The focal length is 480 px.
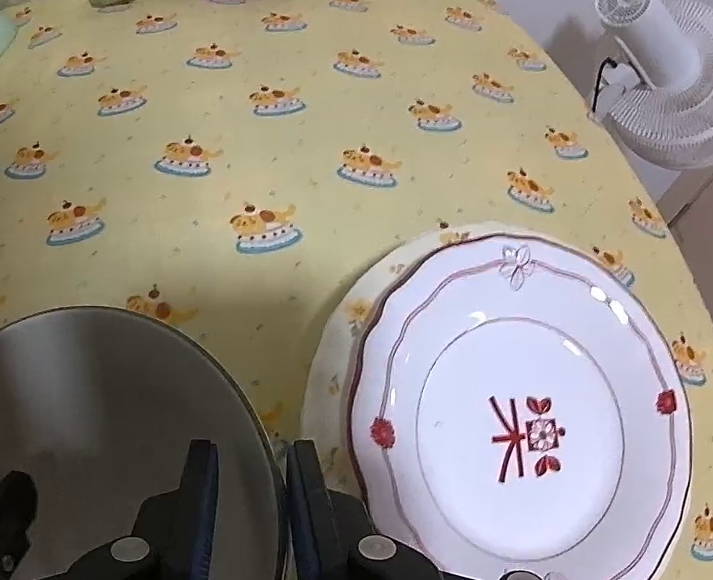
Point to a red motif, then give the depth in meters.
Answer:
(527, 417), 0.211 meters

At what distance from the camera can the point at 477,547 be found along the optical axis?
0.178 meters

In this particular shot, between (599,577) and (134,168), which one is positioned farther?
(134,168)

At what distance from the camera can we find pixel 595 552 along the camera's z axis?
0.568 ft

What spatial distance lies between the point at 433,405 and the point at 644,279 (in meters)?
0.209

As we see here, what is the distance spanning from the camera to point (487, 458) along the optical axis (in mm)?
199

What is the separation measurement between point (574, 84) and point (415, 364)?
2.659 feet

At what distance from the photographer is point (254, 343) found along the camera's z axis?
233 mm

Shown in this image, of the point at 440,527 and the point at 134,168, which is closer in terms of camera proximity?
the point at 440,527

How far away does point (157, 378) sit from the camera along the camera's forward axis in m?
0.127

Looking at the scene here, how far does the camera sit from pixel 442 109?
0.347 metres

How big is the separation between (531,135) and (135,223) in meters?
0.296

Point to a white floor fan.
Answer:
(668, 88)

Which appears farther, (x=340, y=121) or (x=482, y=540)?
(x=340, y=121)

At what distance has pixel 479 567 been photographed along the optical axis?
0.548 ft

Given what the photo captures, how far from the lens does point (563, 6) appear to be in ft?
2.053

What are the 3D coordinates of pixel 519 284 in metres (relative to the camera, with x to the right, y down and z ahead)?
(0.080, -0.004, 0.226)

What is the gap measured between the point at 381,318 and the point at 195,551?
0.433 feet

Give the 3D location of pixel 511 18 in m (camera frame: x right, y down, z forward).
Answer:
(0.187, -0.300, 0.460)
